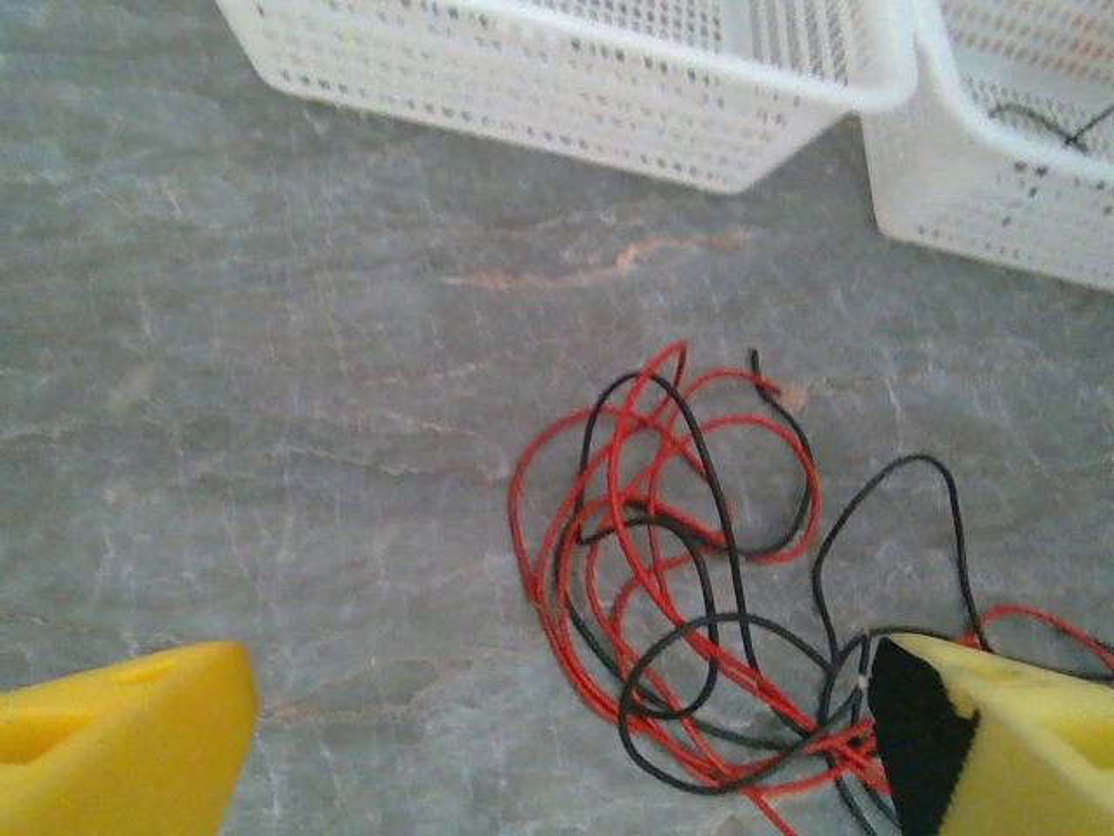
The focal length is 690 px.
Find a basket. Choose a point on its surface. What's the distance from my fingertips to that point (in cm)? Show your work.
Where the fingertips would meet: at (557, 673), depth ≈ 9.4 cm
Basket: at (702, 94), depth ≈ 30.4 cm
Forward = object depth - fingertip depth = 30.4 - 9.4 = 21.0 cm
Right of the fingertips ≈ 6.7 cm
Down from the fingertips ≈ -18.0 cm
Distance = sqrt(forward^2 + right^2 + down^2) = sqrt(21.0^2 + 6.7^2 + (-18.0)^2) = 28.5 cm
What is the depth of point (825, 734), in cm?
26.9
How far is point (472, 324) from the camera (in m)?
0.328
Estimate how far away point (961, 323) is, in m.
0.398
